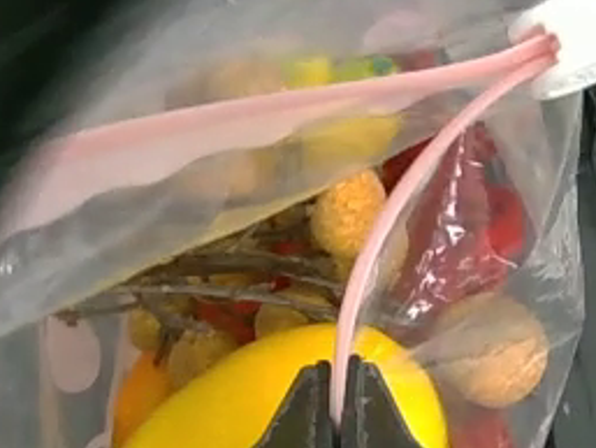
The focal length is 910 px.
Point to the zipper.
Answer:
[221,124]

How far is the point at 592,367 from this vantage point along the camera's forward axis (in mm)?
382

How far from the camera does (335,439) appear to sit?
111 mm

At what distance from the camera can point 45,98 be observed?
69 millimetres

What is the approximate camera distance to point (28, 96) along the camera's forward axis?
0.069 metres

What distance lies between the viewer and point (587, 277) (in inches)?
15.38
